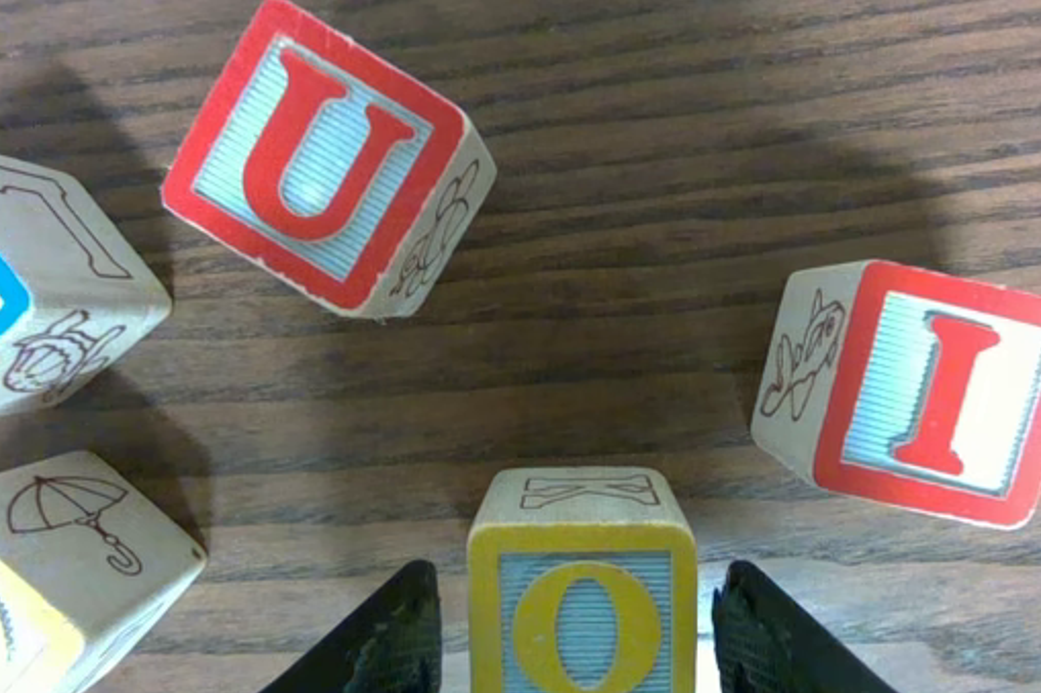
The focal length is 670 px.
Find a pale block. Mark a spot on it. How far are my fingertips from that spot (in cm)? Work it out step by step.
Where the fingertips would meet: pixel (565, 599), depth ≈ 9.5 cm
Pale block: pixel (581, 555), depth ≈ 8.4 cm
Ahead = object depth - fingertip depth = 8.4 - 9.5 = -1.1 cm
Right of the fingertips ≈ 0.2 cm
Down from the fingertips ≈ -1.0 cm
Straight-line distance = sqrt(ahead^2 + right^2 + down^2) = sqrt((-1.1)^2 + 0.2^2 + (-1.0)^2) = 1.5 cm
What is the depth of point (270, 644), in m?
0.118
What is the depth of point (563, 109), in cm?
11.1
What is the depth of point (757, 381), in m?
0.114
